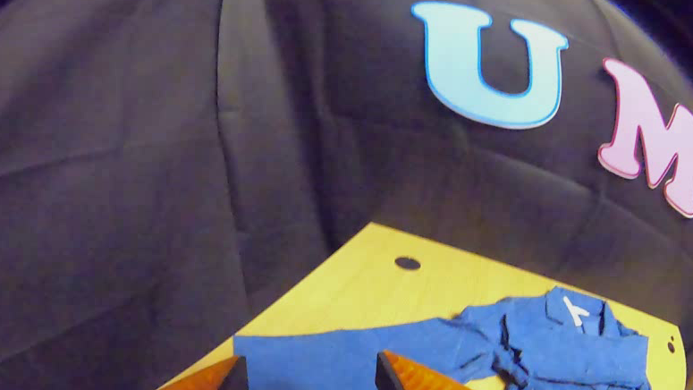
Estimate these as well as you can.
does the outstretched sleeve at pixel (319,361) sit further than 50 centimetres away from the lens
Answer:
No.
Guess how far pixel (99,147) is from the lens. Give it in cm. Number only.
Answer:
41.0
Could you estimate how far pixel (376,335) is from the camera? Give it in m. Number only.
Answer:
0.333
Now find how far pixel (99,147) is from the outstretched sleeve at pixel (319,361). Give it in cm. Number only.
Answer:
59.6
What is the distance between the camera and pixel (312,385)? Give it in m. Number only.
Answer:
0.247
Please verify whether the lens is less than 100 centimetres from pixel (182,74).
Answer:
Yes.
